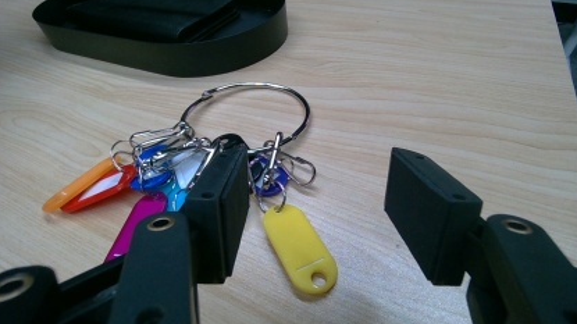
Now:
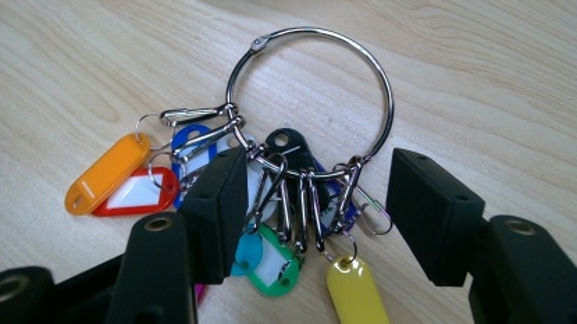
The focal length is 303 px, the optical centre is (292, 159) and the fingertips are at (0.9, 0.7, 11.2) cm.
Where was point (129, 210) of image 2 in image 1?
[93, 199]
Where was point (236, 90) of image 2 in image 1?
[190, 121]
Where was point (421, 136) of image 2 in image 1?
[336, 125]
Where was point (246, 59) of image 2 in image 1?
[198, 102]
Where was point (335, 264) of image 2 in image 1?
[269, 211]
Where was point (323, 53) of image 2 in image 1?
[256, 96]
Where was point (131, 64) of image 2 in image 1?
[117, 124]
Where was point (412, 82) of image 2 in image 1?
[324, 98]
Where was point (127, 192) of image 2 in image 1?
[94, 188]
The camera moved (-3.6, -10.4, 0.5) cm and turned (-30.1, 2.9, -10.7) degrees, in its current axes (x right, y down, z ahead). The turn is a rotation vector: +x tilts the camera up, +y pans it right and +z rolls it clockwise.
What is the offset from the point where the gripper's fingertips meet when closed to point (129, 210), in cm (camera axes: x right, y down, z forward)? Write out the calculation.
Match in image 1: (93, 199)
Lens distortion: small
With the camera's turn undone = (93, 199) rotated by (30.1, -2.9, 10.7) degrees = (58, -15)
Disparity in y = -15 − 210 = -225 px
Pixels from centre = -15 − 159 = -174 px
Depth = (focal length × move down − pixels from centre × move ahead) / disparity = (303 × (-10.4) − (-174) × 0.5) / (-225) = (-3151.2 − (-87)) / (-225) = -3064.2 / (-225) = 13.6 cm
Right of the camera = (x − centre x) × depth / focal length = (129 − 292) × 13.6 / 303 = -7.3 cm
Down from the camera = (y − centre y) × depth / focal length = (210 − 159) × 13.6 / 303 = 2.3 cm
Offset = (right, down, depth) − fingertips = (-7.3, 2.3, 13.6) − (0.9, 0.7, 11.2) = (-8.2, 1.6, 2.4) cm
Would the fingertips close on that exact spot? no
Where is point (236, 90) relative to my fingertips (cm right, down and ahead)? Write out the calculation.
Match in image 1: (190, 121)
Lens distortion: small
With the camera's turn undone = (190, 121) rotated by (30.1, -2.9, 10.7) degrees = (171, -102)
Disparity in y = -102 − 90 = -192 px
Pixels from centre = -102 − 159 = -261 px
Depth = (focal length × move down − pixels from centre × move ahead) / disparity = (303 × (-10.4) − (-261) × 0.5) / (-192) = (-3151.2 − (-130.5)) / (-192) = -3020.7 / (-192) = 15.7 cm
Right of the camera = (x − centre x) × depth / focal length = (236 − 292) × 15.7 / 303 = -2.9 cm
Down from the camera = (y − centre y) × depth / focal length = (90 − 159) × 15.7 / 303 = -3.6 cm
Offset = (right, down, depth) − fingertips = (-2.9, -3.6, 15.7) − (0.9, 0.7, 11.2) = (-3.8, -4.3, 4.5) cm
Would the fingertips close on that exact spot? no
